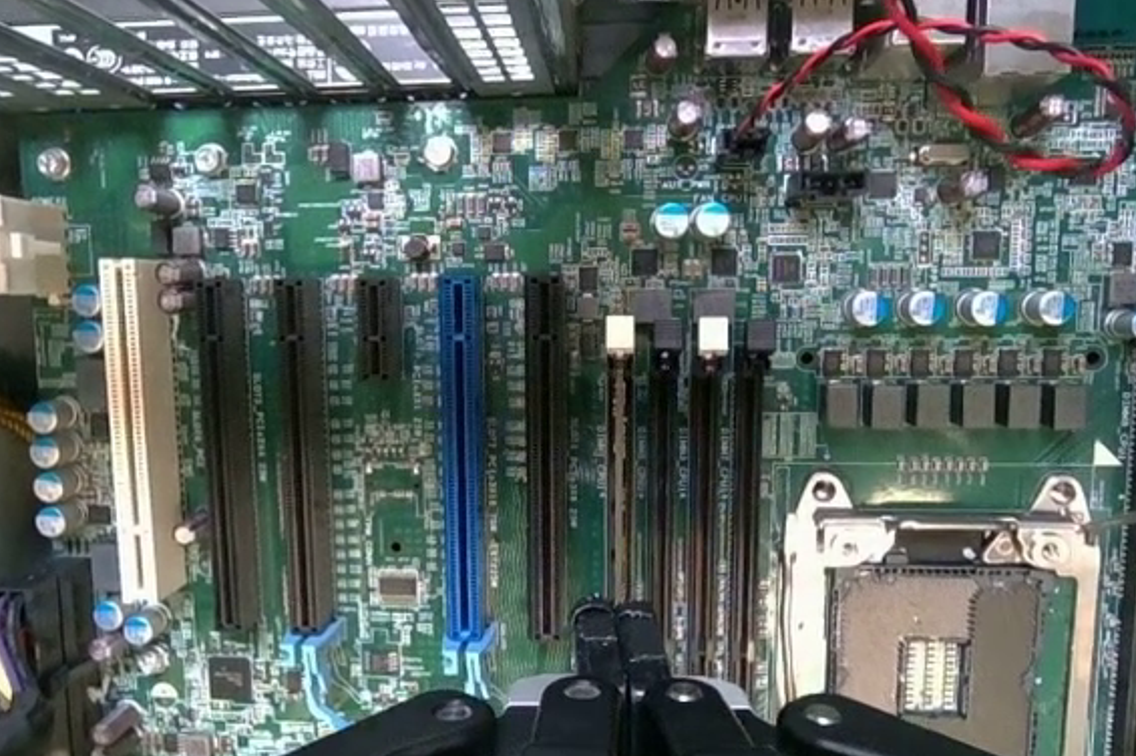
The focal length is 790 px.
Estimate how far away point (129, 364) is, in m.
0.19
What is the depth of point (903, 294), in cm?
18.5
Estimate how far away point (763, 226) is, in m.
0.19
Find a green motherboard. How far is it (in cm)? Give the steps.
Pixel: (403, 248)
Opposite edges: (177, 468), (1132, 378)
Apparent size = sqrt((1132 - 177)^2 + (468 - 378)^2) = 959 px
Real size: about 23.7 cm
Depth = focal length * real size / apparent size = 790 * 23.7 / 959 = 19.5 cm
